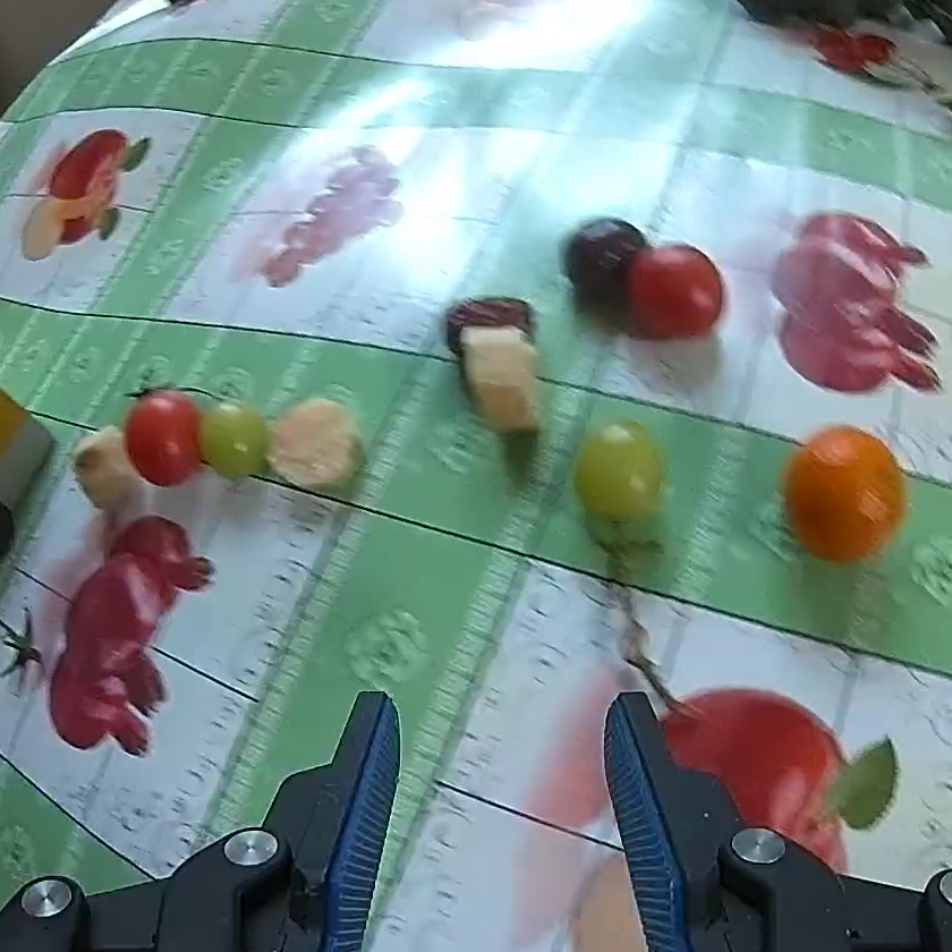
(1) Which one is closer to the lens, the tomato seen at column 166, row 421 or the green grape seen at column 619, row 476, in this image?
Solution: the green grape
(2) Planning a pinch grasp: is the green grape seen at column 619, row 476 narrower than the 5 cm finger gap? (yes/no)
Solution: yes
